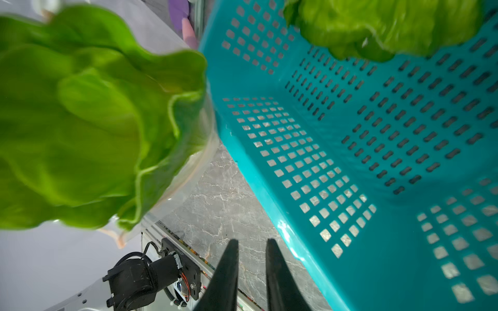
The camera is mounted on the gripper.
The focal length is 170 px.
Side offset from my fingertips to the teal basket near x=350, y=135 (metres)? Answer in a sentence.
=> Lining my fingers up with the teal basket near x=350, y=135 takes a sideways move of 0.105 metres right.
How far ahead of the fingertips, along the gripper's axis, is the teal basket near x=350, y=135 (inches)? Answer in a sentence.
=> The fingertips would draw level with the teal basket near x=350, y=135 after a forward move of 4.4 inches.
